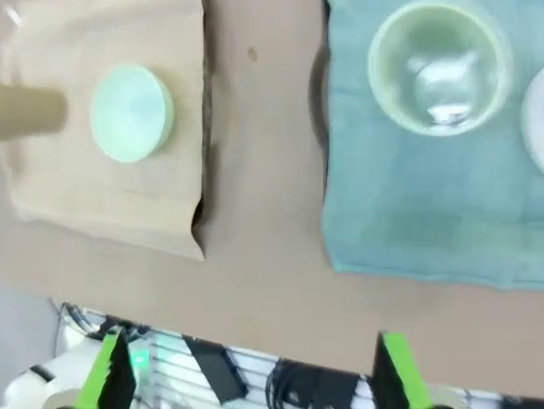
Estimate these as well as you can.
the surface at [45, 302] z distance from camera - 2.006m
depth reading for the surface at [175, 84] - 0.520m
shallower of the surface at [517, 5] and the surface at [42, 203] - The surface at [517, 5]
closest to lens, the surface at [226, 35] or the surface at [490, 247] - The surface at [490, 247]
